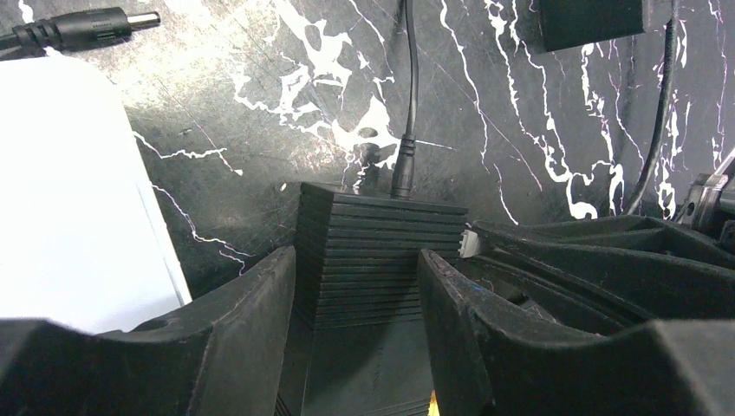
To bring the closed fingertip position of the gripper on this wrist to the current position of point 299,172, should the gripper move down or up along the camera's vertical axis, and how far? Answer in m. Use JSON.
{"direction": "up", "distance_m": 0.033}

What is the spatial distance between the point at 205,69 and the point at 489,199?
15.2 centimetres

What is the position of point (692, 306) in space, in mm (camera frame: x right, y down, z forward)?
(93, 27, 104)

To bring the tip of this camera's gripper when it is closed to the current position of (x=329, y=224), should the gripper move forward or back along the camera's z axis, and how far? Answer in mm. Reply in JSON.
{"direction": "back", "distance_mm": 19}

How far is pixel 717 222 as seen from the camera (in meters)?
0.15

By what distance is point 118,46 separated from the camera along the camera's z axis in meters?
0.11

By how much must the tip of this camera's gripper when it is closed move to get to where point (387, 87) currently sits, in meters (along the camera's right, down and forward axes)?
(0.014, -0.071, 0.012)

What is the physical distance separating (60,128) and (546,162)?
0.23 m

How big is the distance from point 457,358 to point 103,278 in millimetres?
95

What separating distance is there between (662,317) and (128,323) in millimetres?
157

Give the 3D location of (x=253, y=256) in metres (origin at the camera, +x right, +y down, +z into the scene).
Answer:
(-0.041, 0.017, 0.144)

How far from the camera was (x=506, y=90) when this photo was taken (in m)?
0.20

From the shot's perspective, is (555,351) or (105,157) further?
(105,157)

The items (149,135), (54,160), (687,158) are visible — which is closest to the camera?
(54,160)

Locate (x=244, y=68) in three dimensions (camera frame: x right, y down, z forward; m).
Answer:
(-0.041, -0.050, 0.131)

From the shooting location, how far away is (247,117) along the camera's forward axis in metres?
0.13

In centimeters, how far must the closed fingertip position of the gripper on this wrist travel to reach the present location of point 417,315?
3.7

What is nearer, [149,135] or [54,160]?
[54,160]

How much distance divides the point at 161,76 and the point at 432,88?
0.366 feet

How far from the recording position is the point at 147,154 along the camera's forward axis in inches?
4.75

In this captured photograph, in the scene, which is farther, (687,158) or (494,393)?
(687,158)

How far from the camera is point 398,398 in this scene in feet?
0.52

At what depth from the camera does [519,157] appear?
0.21m

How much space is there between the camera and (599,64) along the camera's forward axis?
0.23 metres

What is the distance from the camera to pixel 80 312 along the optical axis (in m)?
0.10

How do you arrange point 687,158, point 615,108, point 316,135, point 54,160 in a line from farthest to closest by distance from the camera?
point 687,158 > point 615,108 > point 316,135 > point 54,160
